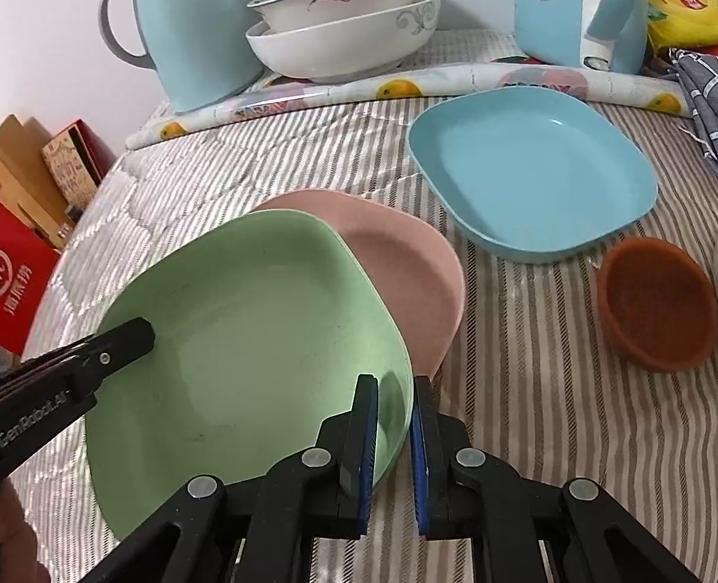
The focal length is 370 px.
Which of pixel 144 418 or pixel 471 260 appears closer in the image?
pixel 144 418

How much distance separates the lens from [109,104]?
1.652 feet

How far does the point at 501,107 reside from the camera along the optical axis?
8.94 inches

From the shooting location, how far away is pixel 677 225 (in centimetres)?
16.9

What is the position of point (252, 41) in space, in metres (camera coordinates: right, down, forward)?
(-0.102, -0.226, 0.268)

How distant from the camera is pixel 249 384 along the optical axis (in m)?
0.173

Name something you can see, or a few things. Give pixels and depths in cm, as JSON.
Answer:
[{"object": "blue plate", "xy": [534, 174], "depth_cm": 20.7}, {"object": "rolled patterned sheet", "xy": [386, 89], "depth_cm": 27.6}, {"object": "green plate", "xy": [249, 339], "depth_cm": 18.0}, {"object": "light blue jug", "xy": [188, 12], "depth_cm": 27.2}, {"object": "pink plate", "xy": [415, 268], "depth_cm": 17.8}]

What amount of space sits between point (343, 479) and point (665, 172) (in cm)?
29.2

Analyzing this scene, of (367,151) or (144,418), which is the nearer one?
(144,418)

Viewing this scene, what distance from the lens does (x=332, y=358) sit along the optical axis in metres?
0.163

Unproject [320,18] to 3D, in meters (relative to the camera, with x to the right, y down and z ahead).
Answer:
(-0.038, -0.229, 0.246)

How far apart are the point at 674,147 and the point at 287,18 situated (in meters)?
0.350

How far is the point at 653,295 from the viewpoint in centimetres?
14.3

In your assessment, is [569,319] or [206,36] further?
[206,36]

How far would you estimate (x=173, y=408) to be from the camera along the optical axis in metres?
0.168

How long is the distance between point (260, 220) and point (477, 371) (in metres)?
0.126

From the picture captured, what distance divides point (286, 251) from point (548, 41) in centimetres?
31.2

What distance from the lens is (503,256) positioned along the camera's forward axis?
17.8cm
